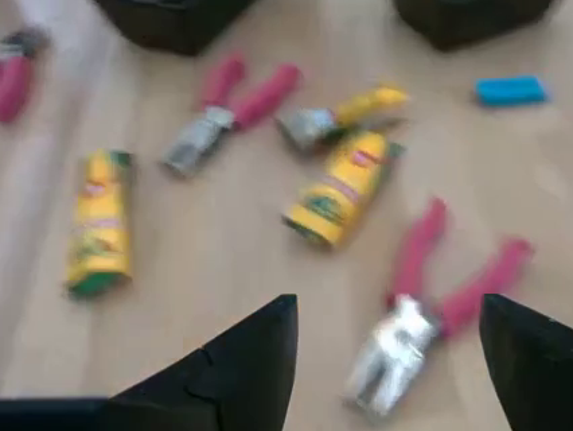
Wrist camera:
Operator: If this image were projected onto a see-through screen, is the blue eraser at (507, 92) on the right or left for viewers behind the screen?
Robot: left
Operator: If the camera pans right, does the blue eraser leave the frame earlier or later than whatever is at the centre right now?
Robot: later
